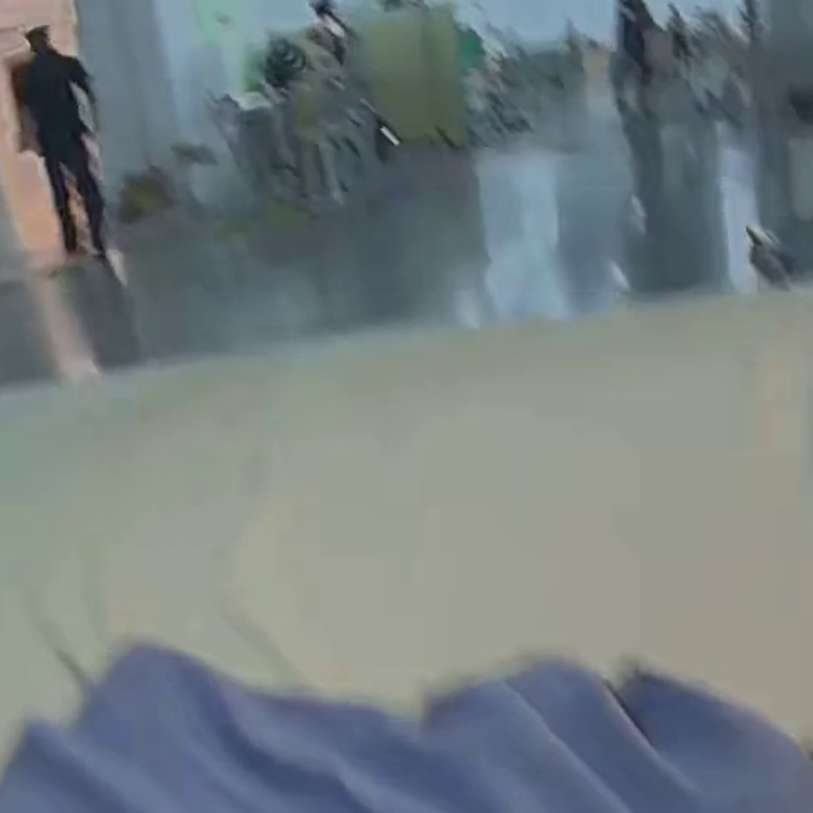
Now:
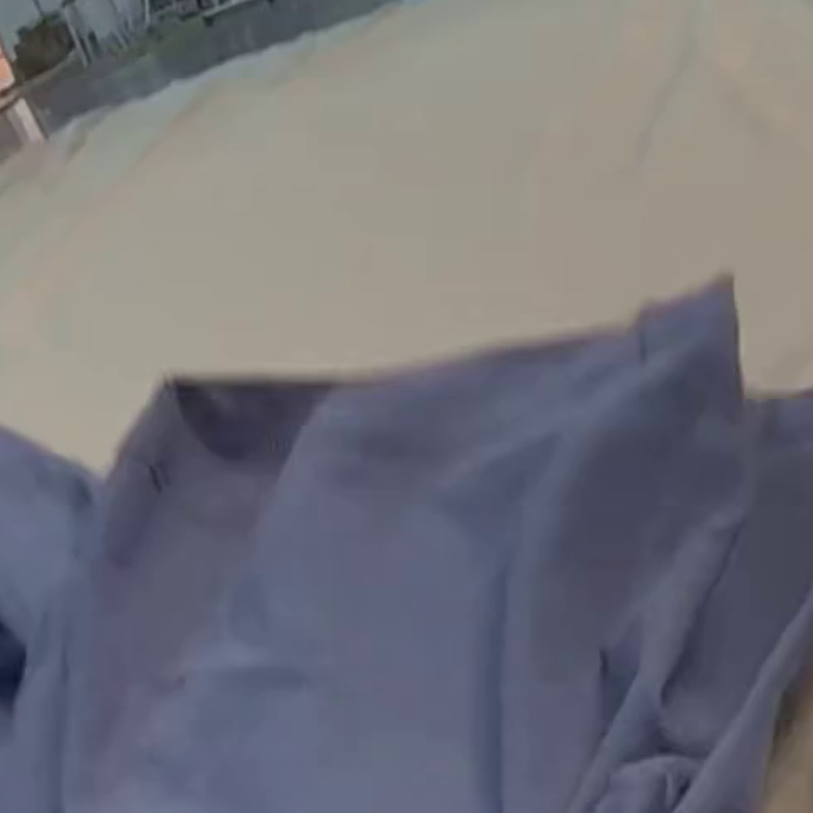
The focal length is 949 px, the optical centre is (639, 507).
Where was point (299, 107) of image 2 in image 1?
[475, 418]
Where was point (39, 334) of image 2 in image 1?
[273, 598]
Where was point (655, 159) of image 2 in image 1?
[796, 568]
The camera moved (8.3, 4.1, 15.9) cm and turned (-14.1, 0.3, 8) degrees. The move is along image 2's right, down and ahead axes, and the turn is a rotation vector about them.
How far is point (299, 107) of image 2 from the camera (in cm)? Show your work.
Match in image 1: (475, 418)
Lens distortion: too large to triangulate
Estimated depth ≈ 67.0 cm
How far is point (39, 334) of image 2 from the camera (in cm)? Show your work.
Match in image 1: (273, 598)
Lens distortion: too large to triangulate
Estimated depth ≈ 46.0 cm
